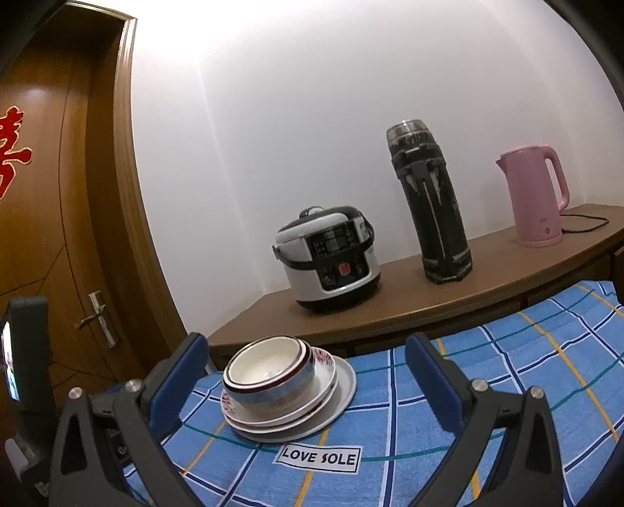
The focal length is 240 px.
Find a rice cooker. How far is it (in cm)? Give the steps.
Location: (326, 254)
Endpoints: (308, 208), (353, 303)
Span in the image = sqrt((353 - 308)**2 + (303 - 208)**2) = 105 px
Actual span ~ 22.1 cm
Distance = focal length * actual span / span in the image = 240 * 22.1 / 105 = 50.5 cm
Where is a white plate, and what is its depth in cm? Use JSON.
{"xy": [341, 398], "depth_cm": 28.1}
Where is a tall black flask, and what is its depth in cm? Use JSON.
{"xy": [419, 162], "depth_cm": 37.0}
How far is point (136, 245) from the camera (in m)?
0.435
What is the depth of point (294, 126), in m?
0.728
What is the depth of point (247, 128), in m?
0.776
